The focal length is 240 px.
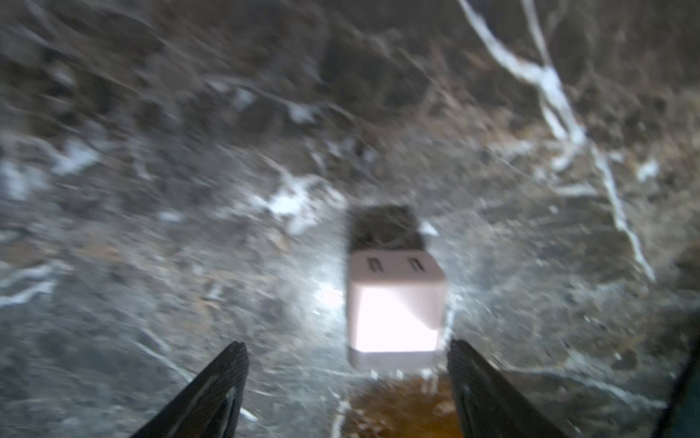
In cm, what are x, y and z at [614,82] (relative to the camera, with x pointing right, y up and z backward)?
(10.6, 4.8, -9.6)

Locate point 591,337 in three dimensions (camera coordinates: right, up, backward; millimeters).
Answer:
(142, -66, -141)

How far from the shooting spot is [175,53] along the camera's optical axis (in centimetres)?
8.9

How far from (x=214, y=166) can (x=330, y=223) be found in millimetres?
54

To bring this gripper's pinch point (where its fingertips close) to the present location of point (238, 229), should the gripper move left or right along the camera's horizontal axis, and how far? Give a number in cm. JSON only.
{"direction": "left", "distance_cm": 4.9}

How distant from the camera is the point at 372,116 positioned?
0.098 m

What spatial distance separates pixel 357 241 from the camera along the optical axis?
0.116m

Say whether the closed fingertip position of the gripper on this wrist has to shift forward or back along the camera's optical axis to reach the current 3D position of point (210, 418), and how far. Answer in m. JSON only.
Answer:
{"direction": "back", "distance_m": 0.023}

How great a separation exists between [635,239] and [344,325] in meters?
0.150

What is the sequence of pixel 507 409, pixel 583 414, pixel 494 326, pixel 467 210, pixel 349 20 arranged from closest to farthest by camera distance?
pixel 507 409
pixel 349 20
pixel 467 210
pixel 494 326
pixel 583 414

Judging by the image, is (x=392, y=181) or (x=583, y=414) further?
(x=583, y=414)

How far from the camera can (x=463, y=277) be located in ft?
0.408

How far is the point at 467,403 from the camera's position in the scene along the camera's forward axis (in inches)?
3.25

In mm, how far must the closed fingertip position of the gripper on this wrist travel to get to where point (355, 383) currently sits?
69

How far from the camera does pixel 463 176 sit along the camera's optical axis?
0.351 feet

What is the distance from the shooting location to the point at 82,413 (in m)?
0.150

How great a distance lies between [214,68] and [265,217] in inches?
2.25

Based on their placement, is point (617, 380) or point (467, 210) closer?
point (467, 210)

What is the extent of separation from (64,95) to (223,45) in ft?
0.211

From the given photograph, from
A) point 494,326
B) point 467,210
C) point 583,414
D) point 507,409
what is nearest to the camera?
point 507,409

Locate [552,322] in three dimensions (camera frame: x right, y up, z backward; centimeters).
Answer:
(11.6, -5.6, -13.6)

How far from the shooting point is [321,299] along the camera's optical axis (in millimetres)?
127

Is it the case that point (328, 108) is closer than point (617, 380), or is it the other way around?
point (328, 108)

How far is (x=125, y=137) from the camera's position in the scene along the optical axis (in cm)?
9.8

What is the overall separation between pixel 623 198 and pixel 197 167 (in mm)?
191

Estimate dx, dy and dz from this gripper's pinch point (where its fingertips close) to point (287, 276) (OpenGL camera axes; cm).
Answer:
(-2.9, 2.1, -2.6)

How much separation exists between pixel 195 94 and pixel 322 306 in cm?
10.5
